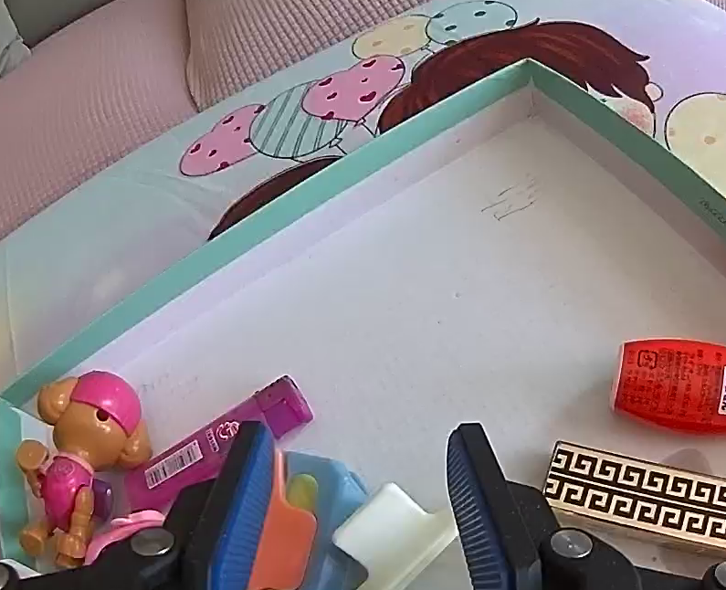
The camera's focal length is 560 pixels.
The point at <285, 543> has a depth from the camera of 155 mm.
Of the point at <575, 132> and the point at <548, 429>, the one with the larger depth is the point at <575, 132>.
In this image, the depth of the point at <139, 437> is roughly 203 mm.
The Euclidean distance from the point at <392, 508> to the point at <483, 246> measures 110 mm.
